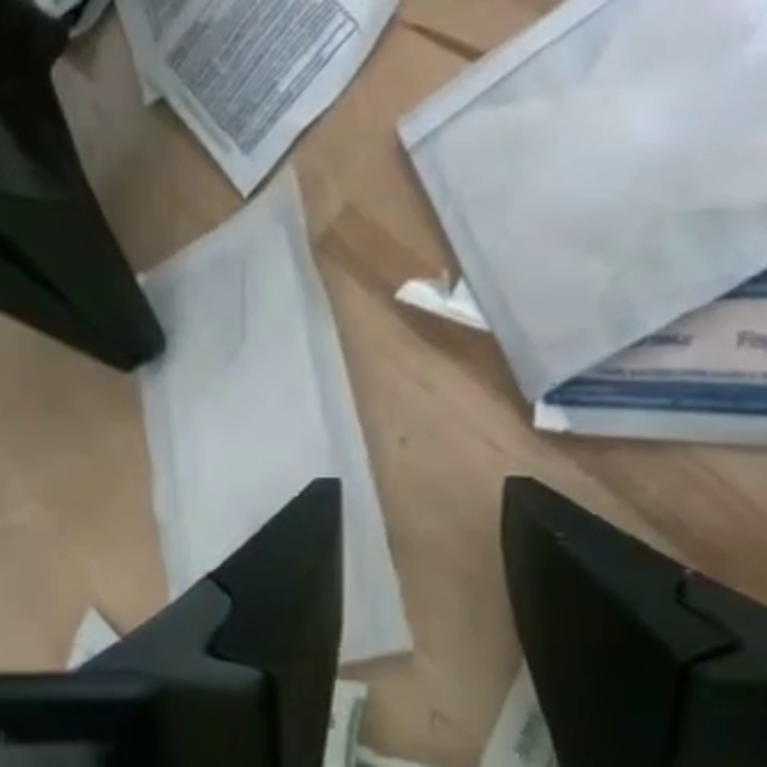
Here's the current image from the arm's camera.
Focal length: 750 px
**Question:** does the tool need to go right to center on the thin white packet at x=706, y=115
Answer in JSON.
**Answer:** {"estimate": true}

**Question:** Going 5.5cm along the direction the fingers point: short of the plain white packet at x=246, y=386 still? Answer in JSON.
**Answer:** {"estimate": false}

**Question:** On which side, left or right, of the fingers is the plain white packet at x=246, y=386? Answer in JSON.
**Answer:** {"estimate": "left"}

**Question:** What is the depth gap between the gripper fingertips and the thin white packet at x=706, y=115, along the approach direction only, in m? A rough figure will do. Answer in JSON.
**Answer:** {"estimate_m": 0.02}

